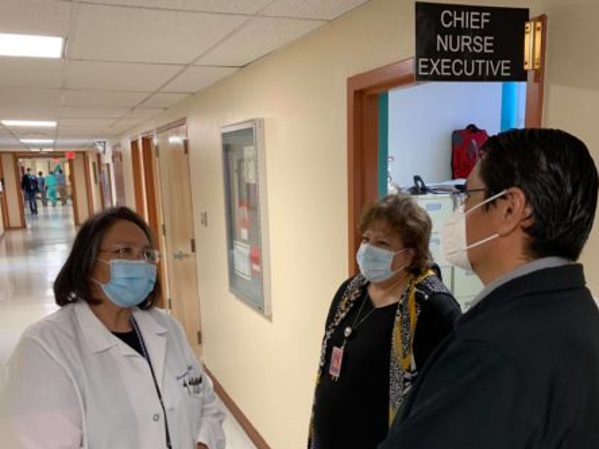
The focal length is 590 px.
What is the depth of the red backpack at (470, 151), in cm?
385.4
